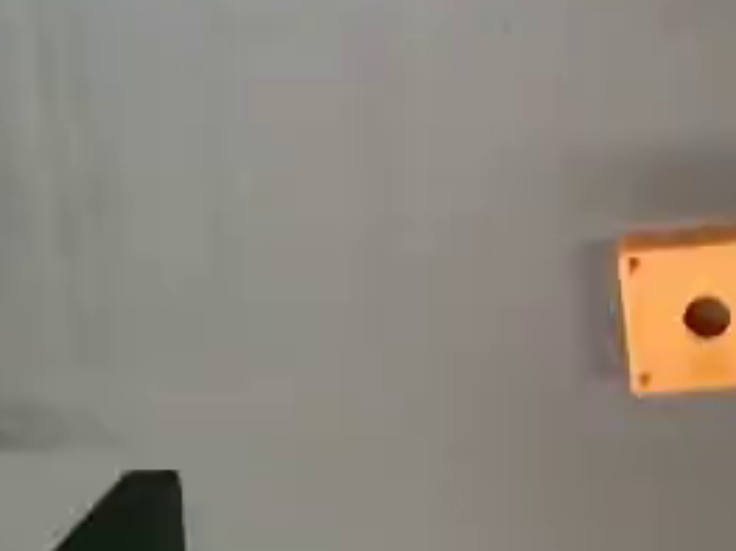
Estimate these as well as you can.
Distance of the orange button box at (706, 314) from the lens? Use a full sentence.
From where the picture was taken, the orange button box at (706, 314) is about 50.3 centimeters away.

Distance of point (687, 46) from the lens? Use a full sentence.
From where the picture was taken, point (687, 46) is about 49.1 centimeters away.

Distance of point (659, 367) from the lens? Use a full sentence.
From where the picture was taken, point (659, 367) is about 50.9 centimeters away.

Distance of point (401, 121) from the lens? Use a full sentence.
From where the picture was taken, point (401, 121) is about 52.6 centimeters away.

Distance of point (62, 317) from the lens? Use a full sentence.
From where the picture was taken, point (62, 317) is about 58.7 centimeters away.

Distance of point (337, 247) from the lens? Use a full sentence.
From where the picture was taken, point (337, 247) is about 55.1 centimeters away.

